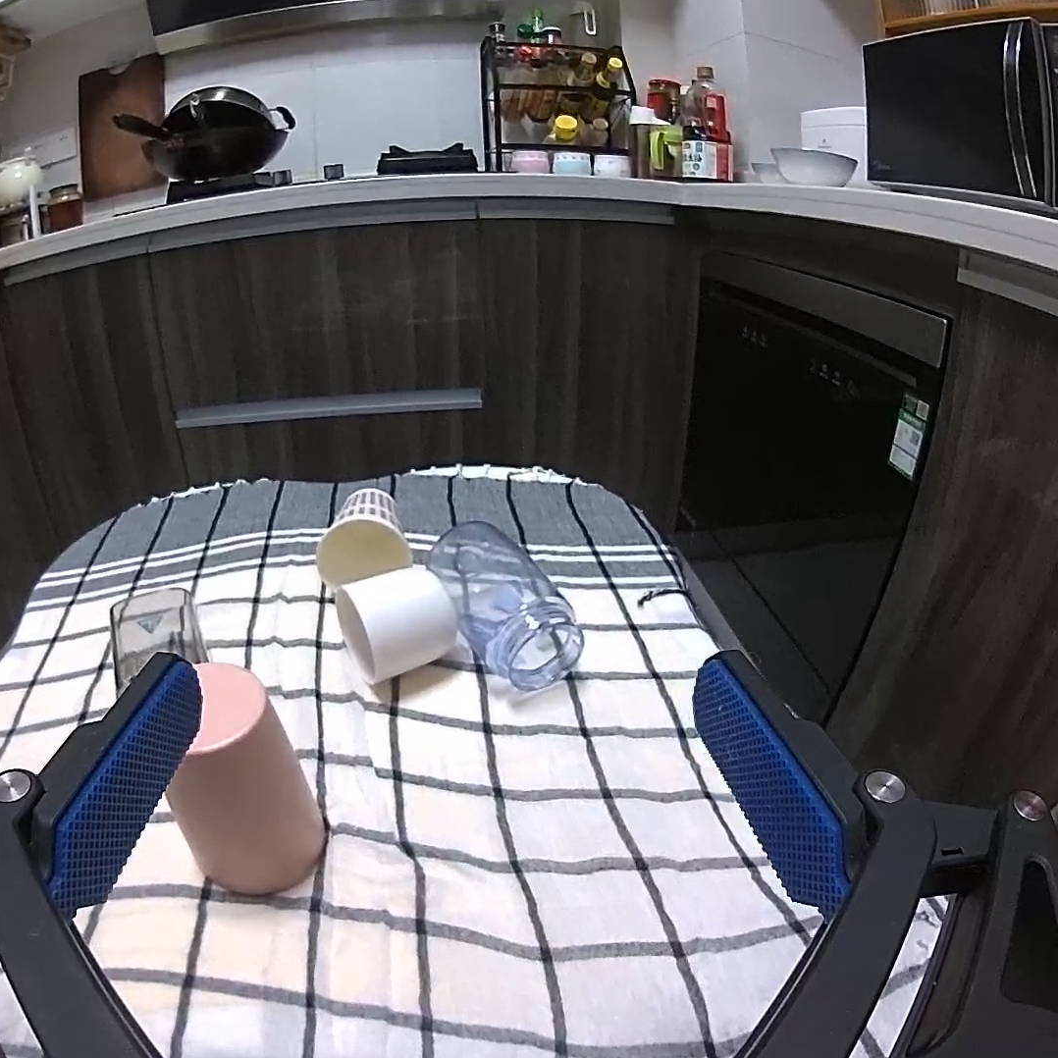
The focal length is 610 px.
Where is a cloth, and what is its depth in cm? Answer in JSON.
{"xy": [544, 889], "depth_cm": 24.6}
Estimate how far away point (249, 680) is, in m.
0.247
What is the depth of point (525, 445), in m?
1.158
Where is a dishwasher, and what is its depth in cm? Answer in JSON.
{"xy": [817, 380], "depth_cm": 67.5}
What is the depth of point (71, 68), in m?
1.145
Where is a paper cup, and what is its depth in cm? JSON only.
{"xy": [396, 618], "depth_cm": 36.9}
